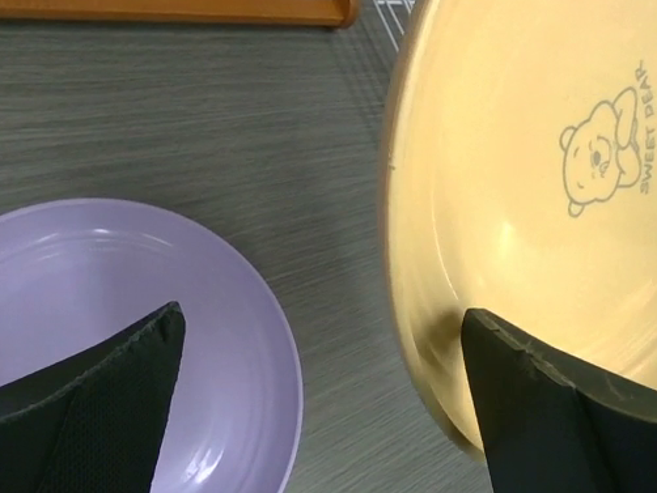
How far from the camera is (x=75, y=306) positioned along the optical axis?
267 mm

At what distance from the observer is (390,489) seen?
338 mm

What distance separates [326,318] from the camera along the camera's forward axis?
35.3 centimetres

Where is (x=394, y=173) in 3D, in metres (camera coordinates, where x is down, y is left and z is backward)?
(-0.015, -0.014, -0.105)

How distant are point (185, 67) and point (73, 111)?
0.275 ft

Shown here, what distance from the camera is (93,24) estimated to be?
330 millimetres

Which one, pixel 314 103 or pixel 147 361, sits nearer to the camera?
pixel 147 361

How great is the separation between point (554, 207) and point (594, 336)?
53mm

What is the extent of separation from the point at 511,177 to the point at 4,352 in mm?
242

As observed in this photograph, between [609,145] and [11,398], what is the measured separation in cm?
17.1

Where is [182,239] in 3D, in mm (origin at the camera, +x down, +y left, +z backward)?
(-4, 81, -288)

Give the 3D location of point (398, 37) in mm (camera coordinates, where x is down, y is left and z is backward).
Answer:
(-198, -66, -486)

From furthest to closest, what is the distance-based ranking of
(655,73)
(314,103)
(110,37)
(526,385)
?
(314,103) → (110,37) → (655,73) → (526,385)

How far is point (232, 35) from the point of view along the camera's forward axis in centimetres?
38.5

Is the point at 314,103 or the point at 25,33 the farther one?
the point at 314,103

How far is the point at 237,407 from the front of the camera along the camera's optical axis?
11.33 inches

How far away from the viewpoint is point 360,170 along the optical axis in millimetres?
410

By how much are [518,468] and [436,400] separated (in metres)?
0.026

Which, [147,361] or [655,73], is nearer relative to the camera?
[147,361]

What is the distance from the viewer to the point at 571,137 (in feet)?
0.500

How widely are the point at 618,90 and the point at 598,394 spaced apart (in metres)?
0.114

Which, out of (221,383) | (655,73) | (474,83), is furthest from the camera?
(221,383)

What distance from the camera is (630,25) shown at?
15.1cm
